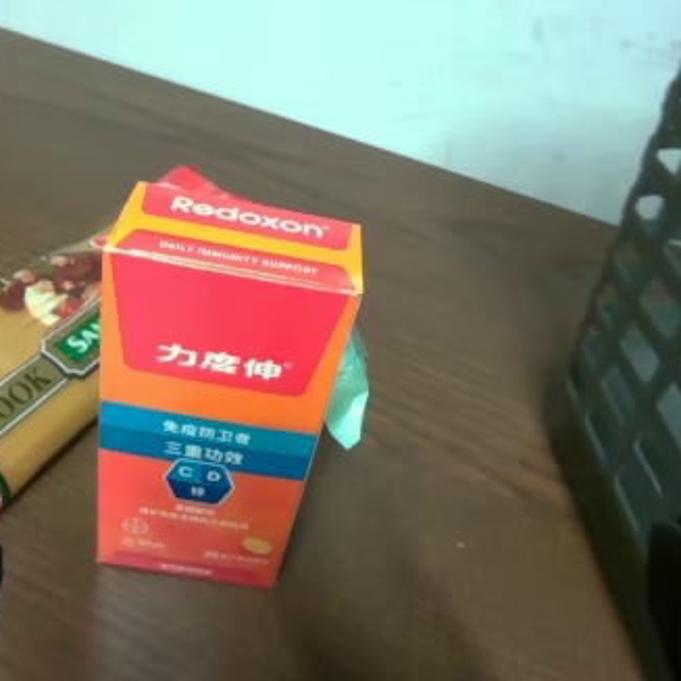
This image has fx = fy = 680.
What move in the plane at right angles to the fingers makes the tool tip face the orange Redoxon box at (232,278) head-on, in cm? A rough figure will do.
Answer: In its own frame, the gripper should go toward the orange Redoxon box at (232,278) by 2 centimeters left and 0 centimeters up.
